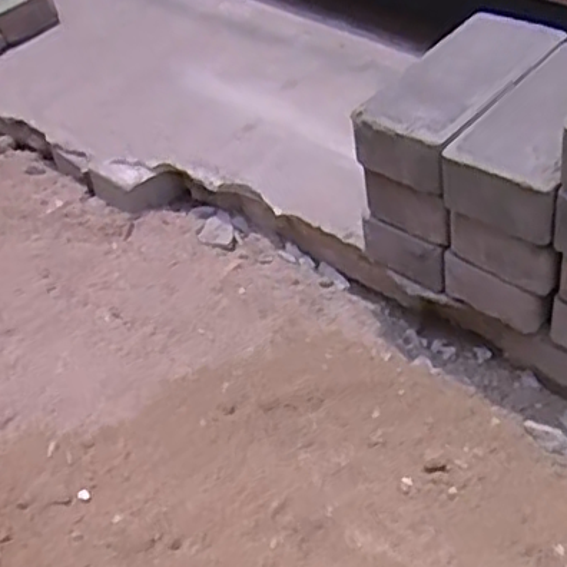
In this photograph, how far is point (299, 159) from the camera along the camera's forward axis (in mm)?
992

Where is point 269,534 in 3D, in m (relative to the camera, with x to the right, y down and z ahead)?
(-0.012, 0.219, 0.700)

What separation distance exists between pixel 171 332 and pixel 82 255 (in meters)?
0.202

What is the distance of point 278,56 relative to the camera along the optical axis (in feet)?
3.811

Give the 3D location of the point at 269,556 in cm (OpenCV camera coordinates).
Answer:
(-1.2, 23.3, 68.5)

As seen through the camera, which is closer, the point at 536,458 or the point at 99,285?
the point at 536,458

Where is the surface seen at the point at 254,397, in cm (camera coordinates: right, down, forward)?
(-3.0, 11.6, 82.1)

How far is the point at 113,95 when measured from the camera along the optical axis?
1163mm

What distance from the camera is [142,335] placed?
2.983 ft

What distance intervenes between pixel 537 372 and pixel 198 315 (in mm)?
375

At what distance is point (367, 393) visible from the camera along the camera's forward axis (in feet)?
2.685

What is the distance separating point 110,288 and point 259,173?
0.758ft

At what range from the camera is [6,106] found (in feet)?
4.101

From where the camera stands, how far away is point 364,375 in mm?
838

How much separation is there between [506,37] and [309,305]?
1.142 ft

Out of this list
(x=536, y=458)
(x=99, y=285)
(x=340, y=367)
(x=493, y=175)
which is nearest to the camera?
(x=493, y=175)

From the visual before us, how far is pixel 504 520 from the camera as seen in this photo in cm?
69.3

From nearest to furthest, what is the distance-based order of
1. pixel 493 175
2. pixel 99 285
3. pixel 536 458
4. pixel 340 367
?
pixel 493 175, pixel 536 458, pixel 340 367, pixel 99 285

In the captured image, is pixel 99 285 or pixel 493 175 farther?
pixel 99 285

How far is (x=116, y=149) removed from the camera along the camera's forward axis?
3.650 feet

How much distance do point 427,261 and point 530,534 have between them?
0.274m

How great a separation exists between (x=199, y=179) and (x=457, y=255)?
40.3 cm

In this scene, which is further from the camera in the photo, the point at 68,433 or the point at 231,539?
the point at 68,433
